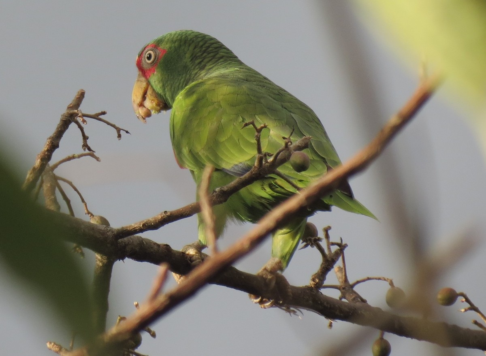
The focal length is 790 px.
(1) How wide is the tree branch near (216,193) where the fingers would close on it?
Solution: The tree branch near (216,193) measures 10 mm across.
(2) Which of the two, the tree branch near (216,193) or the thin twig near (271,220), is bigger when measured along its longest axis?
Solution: Going by longest dimension, the larger of the tree branch near (216,193) and the thin twig near (271,220) is the thin twig.
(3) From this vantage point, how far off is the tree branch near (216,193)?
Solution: Measured from the camera, the tree branch near (216,193) is 644 mm away.
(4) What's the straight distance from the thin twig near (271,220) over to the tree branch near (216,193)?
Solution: Going straight from the thin twig near (271,220) to the tree branch near (216,193) covers 203 mm.
